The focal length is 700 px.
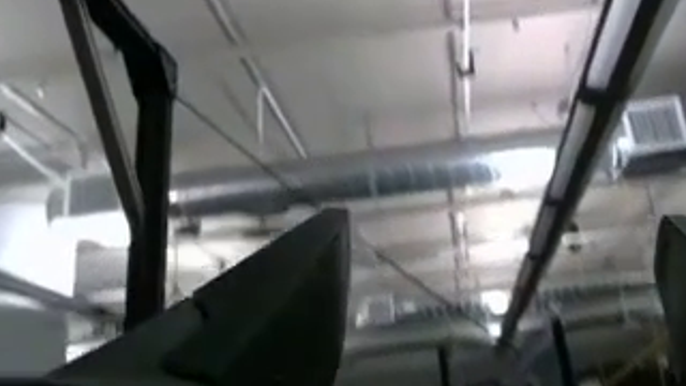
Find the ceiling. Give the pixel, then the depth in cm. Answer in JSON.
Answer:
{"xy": [378, 56], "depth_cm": 349.2}

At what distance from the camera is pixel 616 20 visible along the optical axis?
1884mm

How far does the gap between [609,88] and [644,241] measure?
451.1 centimetres

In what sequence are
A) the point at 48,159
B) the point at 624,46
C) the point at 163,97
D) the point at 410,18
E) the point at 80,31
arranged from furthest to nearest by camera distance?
the point at 48,159 > the point at 410,18 > the point at 624,46 > the point at 163,97 > the point at 80,31

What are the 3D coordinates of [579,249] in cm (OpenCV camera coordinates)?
(219.6, 53.2, 631.2)

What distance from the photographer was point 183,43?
3.319 metres

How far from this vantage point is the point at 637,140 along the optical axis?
3957mm

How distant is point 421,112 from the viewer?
4030 mm

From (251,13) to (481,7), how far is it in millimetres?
1040

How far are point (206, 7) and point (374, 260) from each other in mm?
3342

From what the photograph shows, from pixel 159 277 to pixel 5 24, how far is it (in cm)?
252.6

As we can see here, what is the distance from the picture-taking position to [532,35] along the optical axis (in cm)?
334.9

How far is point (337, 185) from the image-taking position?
4.333 m

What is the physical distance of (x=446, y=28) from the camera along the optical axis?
3.285 metres

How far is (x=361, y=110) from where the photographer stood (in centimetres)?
398.4

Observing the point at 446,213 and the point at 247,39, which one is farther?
the point at 446,213

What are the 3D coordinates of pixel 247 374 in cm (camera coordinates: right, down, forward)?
(-0.8, 1.7, 6.9)

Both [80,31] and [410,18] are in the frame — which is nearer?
[80,31]
